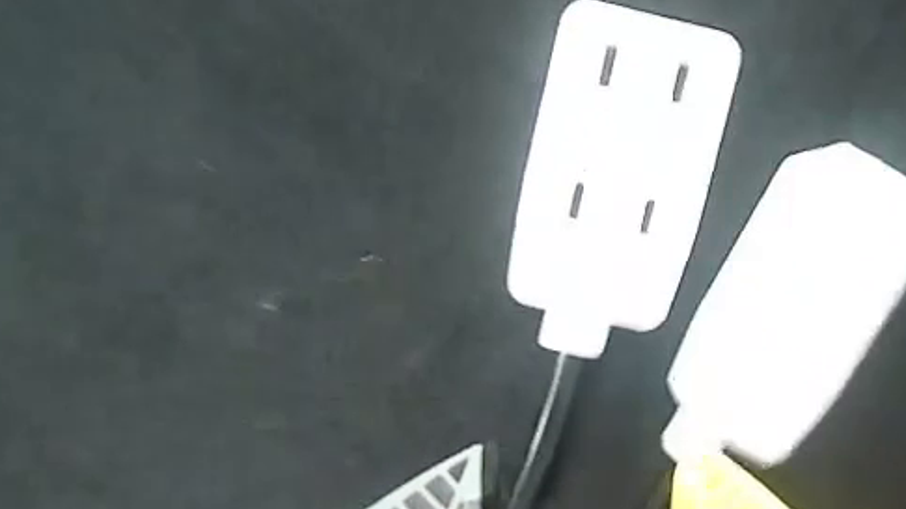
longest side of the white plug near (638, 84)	2 inches
